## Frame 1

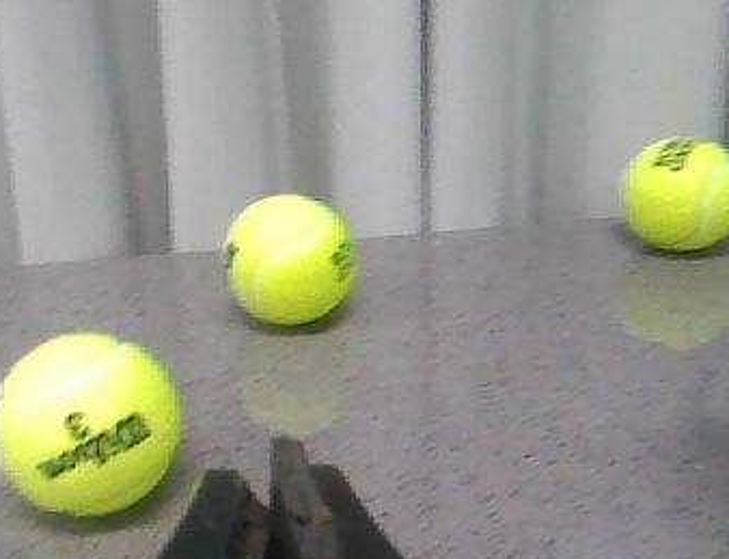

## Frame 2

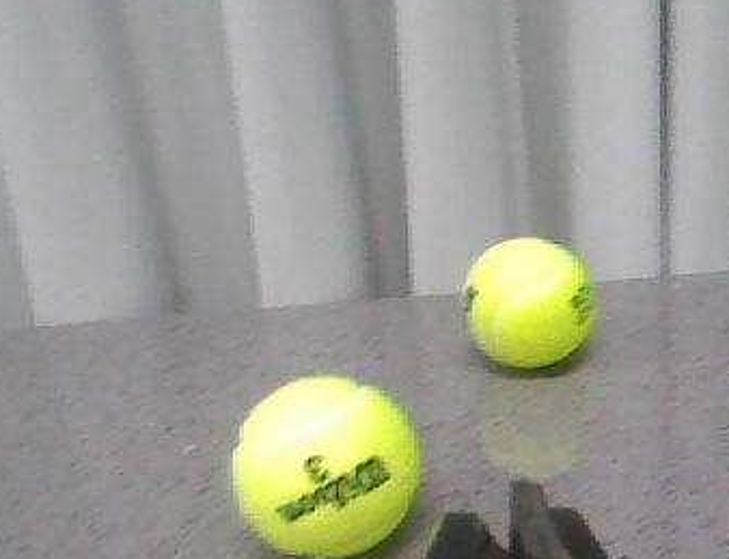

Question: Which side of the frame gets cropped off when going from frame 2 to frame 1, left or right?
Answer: left

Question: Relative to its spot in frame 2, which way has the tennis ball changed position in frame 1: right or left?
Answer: left

